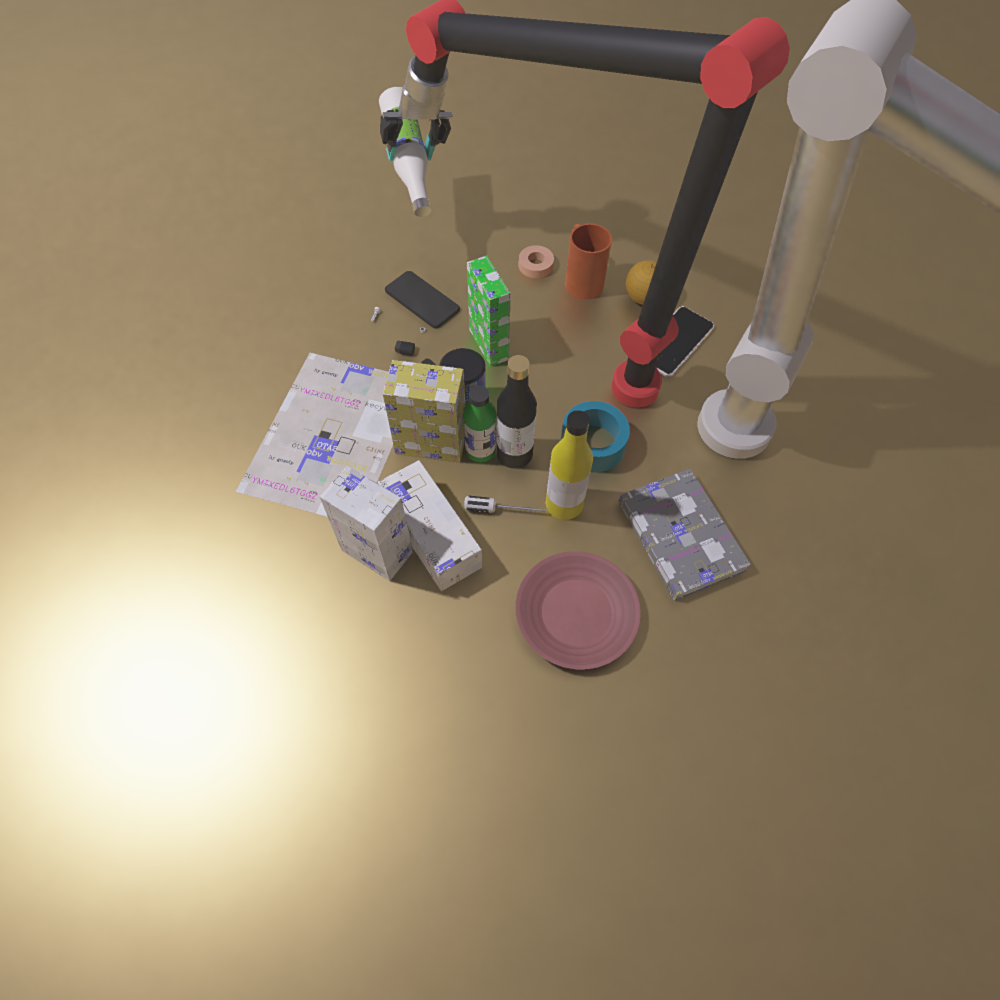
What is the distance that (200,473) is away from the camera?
1.24 meters

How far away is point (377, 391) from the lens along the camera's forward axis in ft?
4.33

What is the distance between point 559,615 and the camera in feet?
3.68

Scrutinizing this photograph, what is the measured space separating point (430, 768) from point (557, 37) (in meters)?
0.94

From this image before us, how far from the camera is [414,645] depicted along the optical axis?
3.613 feet

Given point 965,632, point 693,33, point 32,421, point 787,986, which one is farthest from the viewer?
point 32,421

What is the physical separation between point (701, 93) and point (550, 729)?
57.65 inches

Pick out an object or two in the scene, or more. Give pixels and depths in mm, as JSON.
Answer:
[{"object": "box", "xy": [434, 527], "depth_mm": 1121}]

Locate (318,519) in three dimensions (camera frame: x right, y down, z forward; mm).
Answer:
(-285, 31, 1199)

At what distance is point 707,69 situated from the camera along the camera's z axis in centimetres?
80.0

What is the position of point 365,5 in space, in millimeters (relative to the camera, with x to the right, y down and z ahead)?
(-333, -1225, 1893)

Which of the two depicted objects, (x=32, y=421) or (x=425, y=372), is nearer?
(x=425, y=372)

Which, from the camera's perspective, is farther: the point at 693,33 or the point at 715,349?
the point at 715,349

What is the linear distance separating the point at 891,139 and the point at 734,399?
1.493ft

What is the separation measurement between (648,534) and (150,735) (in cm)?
76.1

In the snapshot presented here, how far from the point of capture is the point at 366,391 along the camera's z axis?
132.0 cm

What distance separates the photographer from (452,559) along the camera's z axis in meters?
1.10

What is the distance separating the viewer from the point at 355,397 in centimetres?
131.3
